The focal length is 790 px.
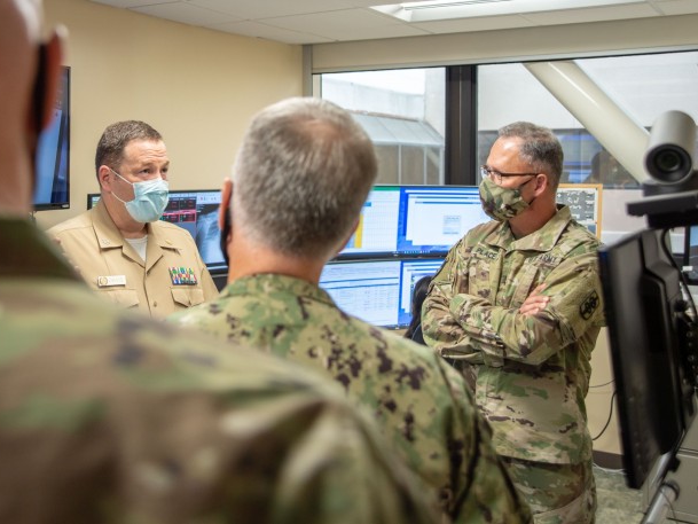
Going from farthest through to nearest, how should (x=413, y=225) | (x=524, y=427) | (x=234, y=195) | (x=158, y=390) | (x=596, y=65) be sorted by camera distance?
(x=596, y=65), (x=413, y=225), (x=524, y=427), (x=234, y=195), (x=158, y=390)

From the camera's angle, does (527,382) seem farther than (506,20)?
No

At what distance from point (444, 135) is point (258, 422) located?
4670 millimetres

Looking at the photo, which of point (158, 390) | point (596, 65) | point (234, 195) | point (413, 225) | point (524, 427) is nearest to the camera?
point (158, 390)

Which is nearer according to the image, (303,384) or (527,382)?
(303,384)

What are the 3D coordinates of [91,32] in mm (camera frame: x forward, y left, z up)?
(3884, 1267, 1126)

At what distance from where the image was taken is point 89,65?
3905 mm

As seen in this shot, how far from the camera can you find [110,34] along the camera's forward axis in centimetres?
399

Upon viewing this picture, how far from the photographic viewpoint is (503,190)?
236 cm

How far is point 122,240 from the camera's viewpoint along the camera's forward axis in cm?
234

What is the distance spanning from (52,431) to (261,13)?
12.8 feet

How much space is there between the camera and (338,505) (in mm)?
376

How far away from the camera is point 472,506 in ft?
3.72

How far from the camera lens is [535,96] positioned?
15.4ft

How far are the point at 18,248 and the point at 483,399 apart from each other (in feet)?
6.70

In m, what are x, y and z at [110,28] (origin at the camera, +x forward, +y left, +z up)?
(3.99, 1.20, 1.18)

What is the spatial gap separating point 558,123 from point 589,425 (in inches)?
68.7

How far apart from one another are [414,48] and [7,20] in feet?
14.7

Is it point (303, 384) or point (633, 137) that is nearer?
point (303, 384)

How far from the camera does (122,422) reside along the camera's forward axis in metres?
0.36

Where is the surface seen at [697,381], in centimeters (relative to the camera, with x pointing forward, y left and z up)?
(134, -59, -20)

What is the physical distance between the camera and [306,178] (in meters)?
1.09

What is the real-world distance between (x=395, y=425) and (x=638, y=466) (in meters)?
0.37
